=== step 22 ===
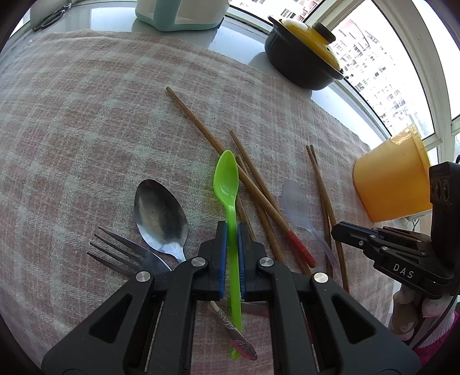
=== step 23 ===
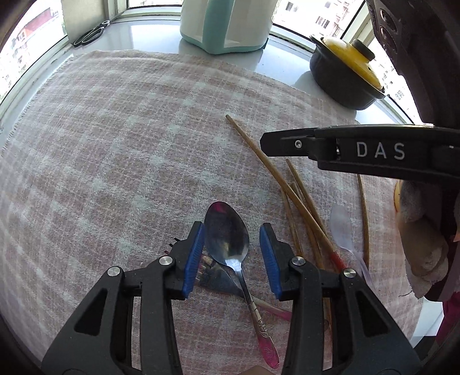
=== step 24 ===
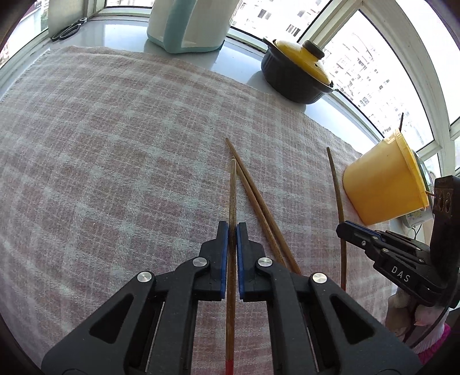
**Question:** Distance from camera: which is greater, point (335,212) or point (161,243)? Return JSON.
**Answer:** {"value": "point (335,212)"}

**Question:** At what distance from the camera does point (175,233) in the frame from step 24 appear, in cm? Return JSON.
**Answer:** {"value_cm": 14.2}

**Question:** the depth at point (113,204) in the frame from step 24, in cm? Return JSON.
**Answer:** {"value_cm": 12.9}

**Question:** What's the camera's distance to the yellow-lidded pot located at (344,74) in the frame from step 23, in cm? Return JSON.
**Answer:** {"value_cm": 19.6}

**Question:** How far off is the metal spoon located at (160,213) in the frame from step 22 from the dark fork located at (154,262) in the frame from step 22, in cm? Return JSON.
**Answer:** {"value_cm": 3.4}

